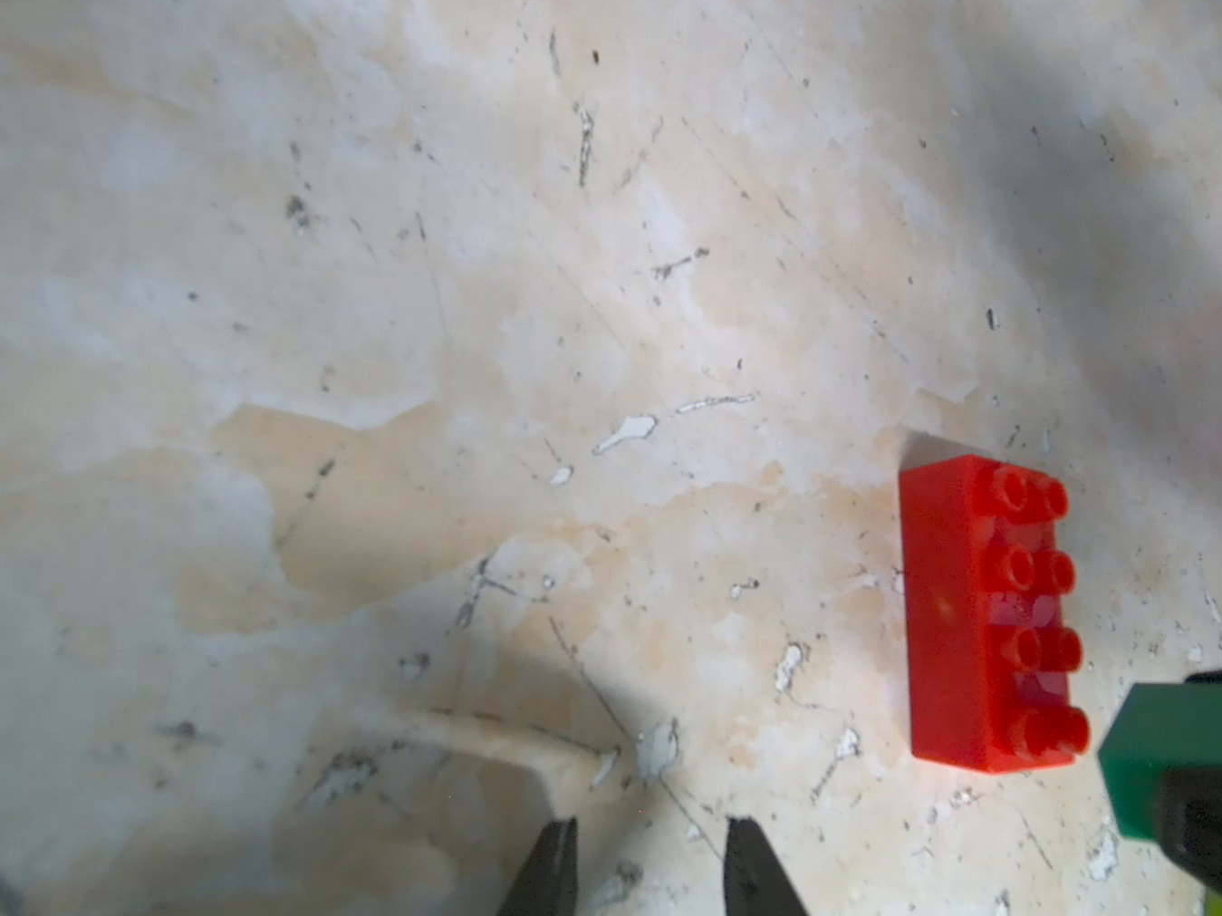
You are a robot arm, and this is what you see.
To pick up the red lego brick, how wide is it across in inches? Leave out the unit.
Answer: 1.3
